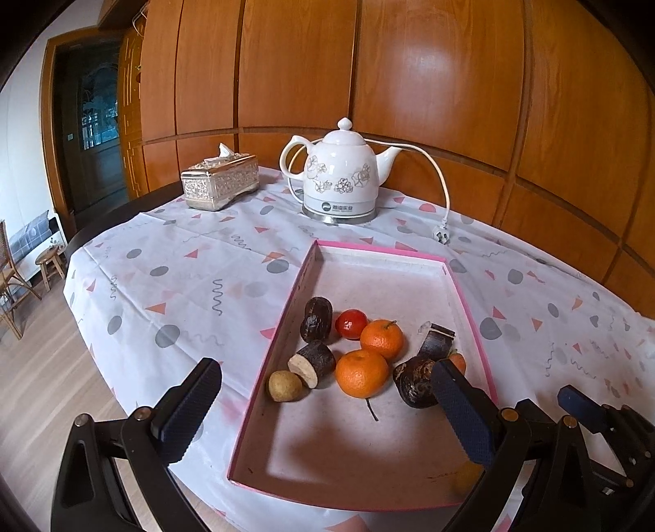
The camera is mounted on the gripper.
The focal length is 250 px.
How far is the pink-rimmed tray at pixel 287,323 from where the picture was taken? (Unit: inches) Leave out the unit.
9.1
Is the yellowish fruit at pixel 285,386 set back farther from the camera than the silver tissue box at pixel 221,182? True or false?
false
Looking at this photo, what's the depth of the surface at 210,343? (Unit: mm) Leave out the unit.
223
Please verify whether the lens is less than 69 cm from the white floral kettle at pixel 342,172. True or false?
true
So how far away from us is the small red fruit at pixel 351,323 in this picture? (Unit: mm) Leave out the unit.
227
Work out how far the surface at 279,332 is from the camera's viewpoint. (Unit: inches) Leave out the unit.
8.4
